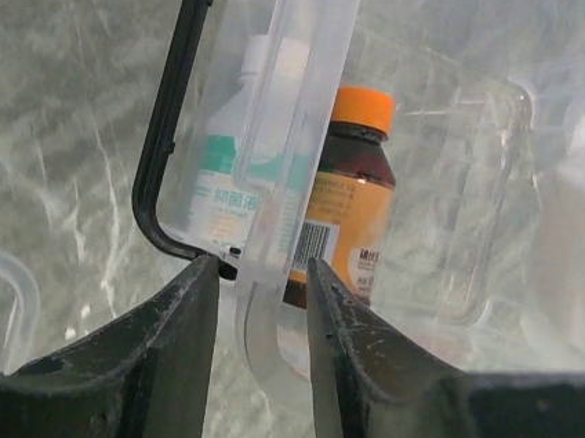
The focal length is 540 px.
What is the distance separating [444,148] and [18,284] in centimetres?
22.4

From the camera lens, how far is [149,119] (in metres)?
0.228

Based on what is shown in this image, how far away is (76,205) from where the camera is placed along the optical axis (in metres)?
0.219

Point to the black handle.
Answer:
[171, 120]

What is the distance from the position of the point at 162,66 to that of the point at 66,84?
4.0 cm

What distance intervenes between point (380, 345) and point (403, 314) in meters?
0.223

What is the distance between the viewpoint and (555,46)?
334 mm

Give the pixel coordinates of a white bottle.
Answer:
(229, 185)

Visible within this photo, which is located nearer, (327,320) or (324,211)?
(327,320)

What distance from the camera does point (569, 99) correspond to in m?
0.345

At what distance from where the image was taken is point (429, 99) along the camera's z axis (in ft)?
0.965

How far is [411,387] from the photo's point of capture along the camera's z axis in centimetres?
6.7

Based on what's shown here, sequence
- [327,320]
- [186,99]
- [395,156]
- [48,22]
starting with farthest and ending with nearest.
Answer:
1. [395,156]
2. [186,99]
3. [48,22]
4. [327,320]

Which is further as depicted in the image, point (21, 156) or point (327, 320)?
point (21, 156)

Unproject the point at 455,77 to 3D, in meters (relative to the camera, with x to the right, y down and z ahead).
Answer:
(0.091, -0.079, 0.300)

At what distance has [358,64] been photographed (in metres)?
0.271

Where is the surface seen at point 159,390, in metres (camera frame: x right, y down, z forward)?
(-0.018, 0.023, 0.073)

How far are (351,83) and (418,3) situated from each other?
6.1 cm

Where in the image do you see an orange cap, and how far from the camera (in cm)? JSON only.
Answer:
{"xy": [363, 109], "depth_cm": 23.3}

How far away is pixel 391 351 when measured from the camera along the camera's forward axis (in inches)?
3.30
